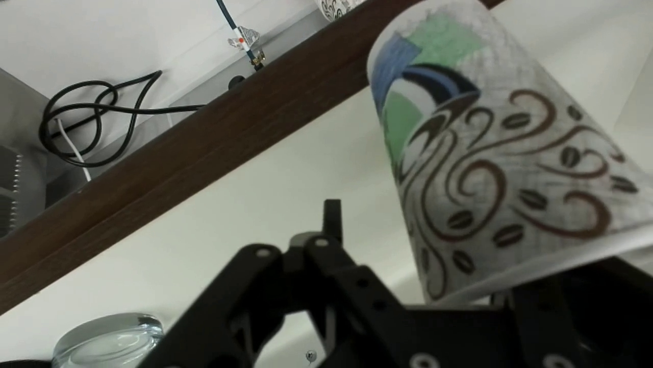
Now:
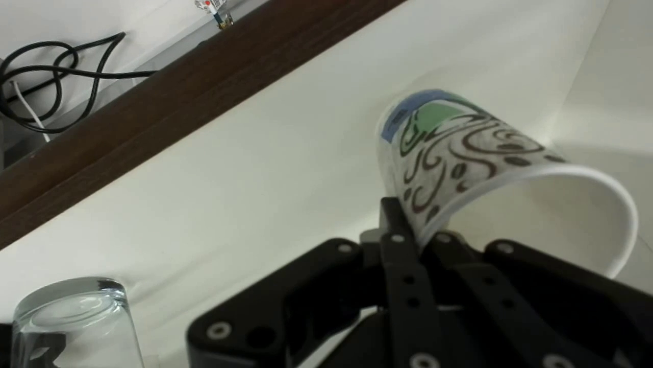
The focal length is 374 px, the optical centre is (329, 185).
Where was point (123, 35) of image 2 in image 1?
[160, 73]
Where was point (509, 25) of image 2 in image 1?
[559, 51]
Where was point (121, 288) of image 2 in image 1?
[158, 324]
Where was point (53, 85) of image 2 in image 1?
[94, 121]
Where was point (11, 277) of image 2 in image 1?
[54, 313]
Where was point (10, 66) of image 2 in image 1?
[55, 105]
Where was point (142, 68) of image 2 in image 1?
[176, 103]
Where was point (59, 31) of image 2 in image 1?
[100, 72]
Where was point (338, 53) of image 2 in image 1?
hidden
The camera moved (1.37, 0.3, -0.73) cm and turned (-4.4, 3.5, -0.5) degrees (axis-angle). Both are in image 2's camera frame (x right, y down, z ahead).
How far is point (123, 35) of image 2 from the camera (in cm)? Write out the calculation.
In image 1: (160, 73)
Lens distortion: small
Corrected for the turn = (160, 73) rotated by (4.4, -3.5, 0.5) degrees = (128, 35)
Shift in x = 128 − 123 = 5 px, too small to triangulate
Depth ≈ 76.7 cm
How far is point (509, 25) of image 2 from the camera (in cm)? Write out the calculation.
In image 1: (559, 51)
Lens distortion: small
Corrected for the turn = (559, 51) rotated by (4.4, -3.5, 0.5) degrees = (536, 25)
Shift in x = 536 − 509 = 27 px
Pixels from centre = 536 − 329 = 207 px
Depth = (focal length × move right − pixels from centre × move ahead) / shift = (374 × 1.37 − 207 × (-0.73)) / 27 = (512.38 − (-151.11)) / 27 = 663.49 / 27 = 24.6 cm
